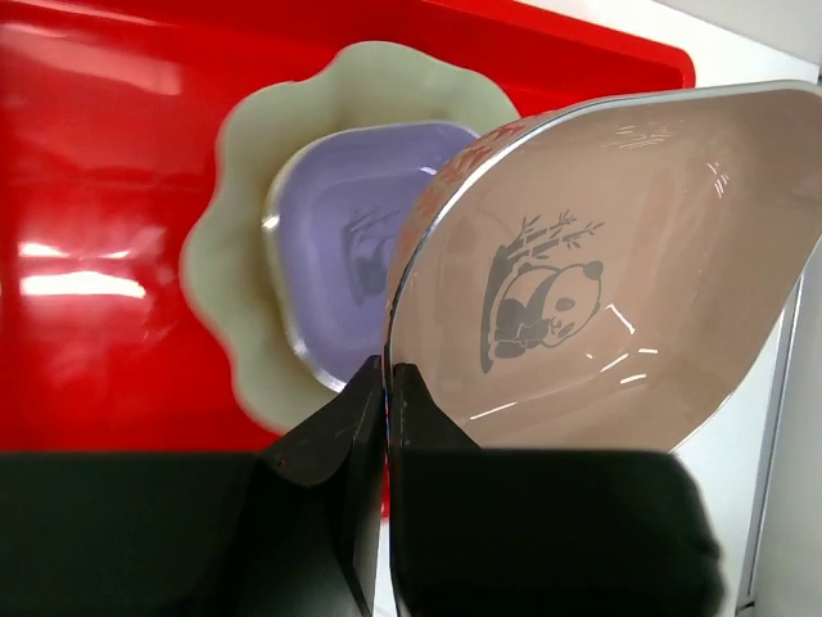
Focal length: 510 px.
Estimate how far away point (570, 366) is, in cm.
18.9
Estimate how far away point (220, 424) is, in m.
0.311
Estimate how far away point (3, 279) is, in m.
0.249
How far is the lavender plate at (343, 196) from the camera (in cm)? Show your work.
Physical size ≈ 12.6 cm
Opposite edges: (291, 347), (390, 125)
Size in the image = √((390 - 291)² + (347 - 125)²) = 243 px
Depth = focal length · physical size / size in the image = 510 · 12.6 / 243 = 26.4 cm
